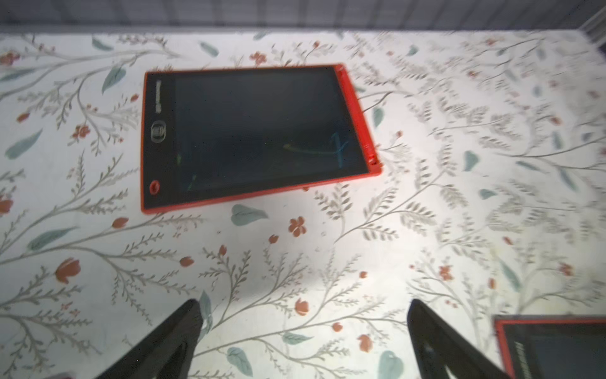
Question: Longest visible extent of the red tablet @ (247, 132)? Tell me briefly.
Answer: around 22 cm

